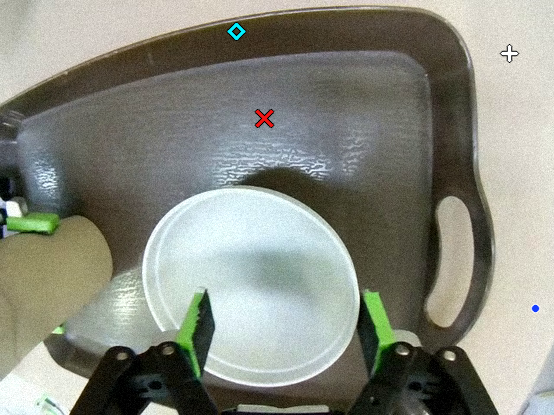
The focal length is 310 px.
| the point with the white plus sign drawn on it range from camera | 14 cm |
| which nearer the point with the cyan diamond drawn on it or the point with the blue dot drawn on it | the point with the cyan diamond drawn on it |
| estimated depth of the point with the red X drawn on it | 18 cm |
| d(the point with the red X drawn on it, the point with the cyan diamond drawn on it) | 5 cm |
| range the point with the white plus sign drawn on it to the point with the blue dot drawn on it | 18 cm |
